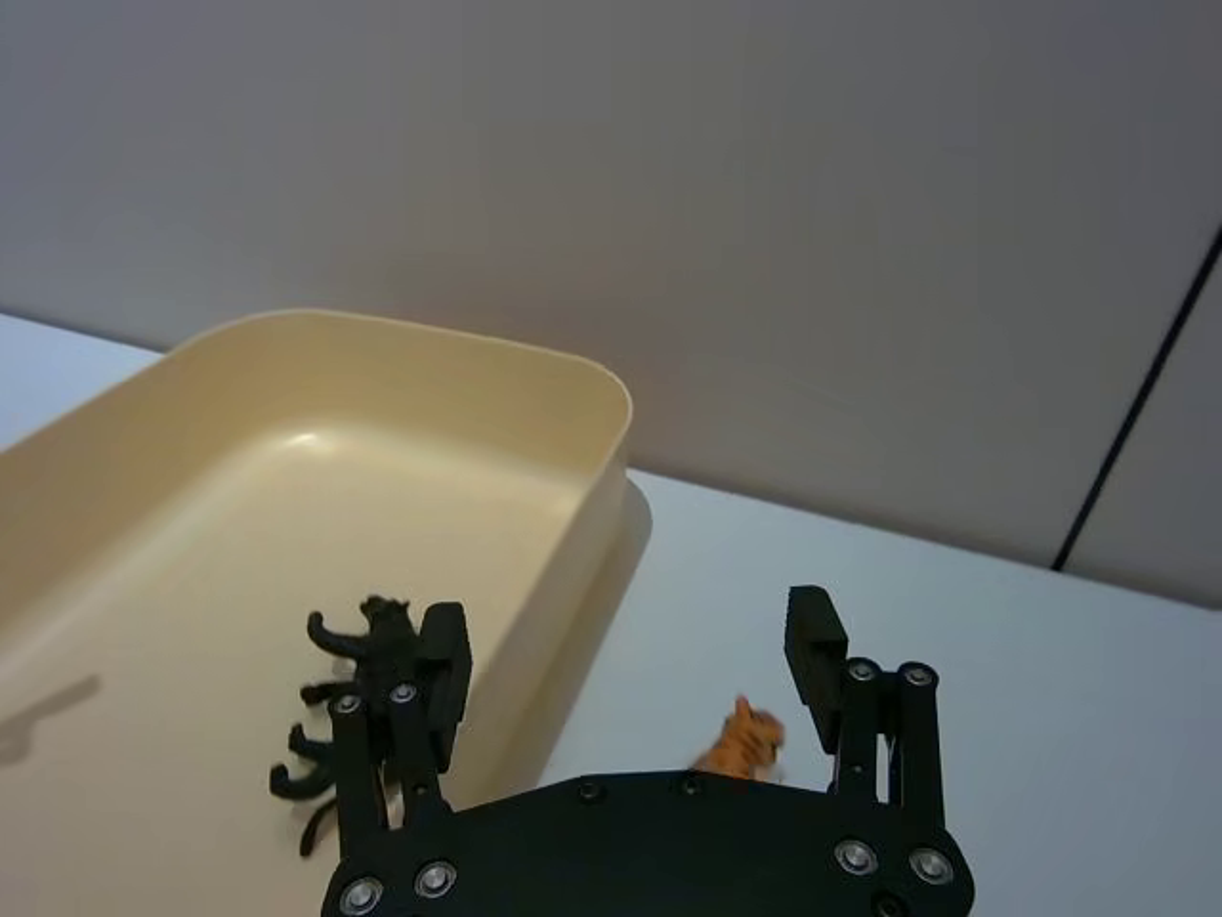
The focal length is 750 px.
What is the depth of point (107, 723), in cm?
30.9
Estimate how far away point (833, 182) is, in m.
0.304
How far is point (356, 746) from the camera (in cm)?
14.1
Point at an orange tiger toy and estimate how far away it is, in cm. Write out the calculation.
Location: (753, 734)
Opposite edges: (720, 734), (768, 765)
Apparent span = sqrt((768 - 720)^2 + (765 - 734)^2) = 57 px
Physical span ≈ 1.8 cm
Distance from the camera = focal length * physical span / apparent span = 750 * 1.8 / 57 = 23.7 cm
